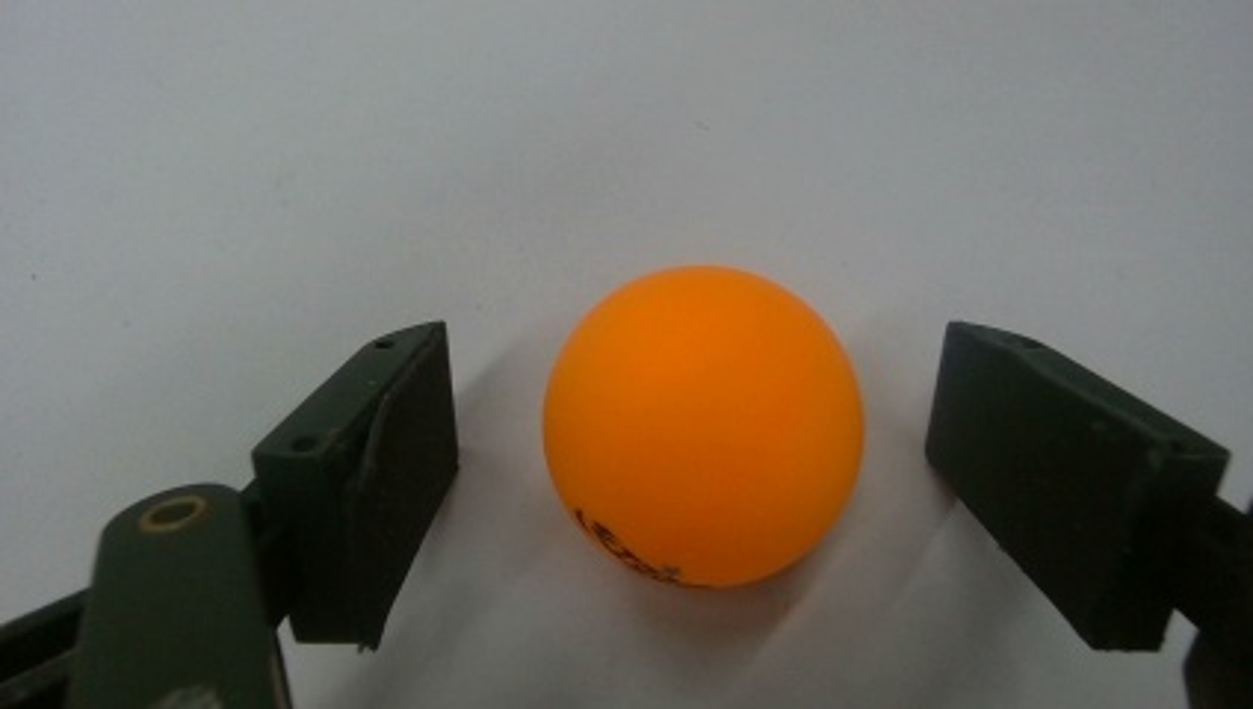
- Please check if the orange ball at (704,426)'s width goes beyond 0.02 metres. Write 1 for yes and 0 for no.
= 1
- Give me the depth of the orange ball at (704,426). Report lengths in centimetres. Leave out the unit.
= 6.8
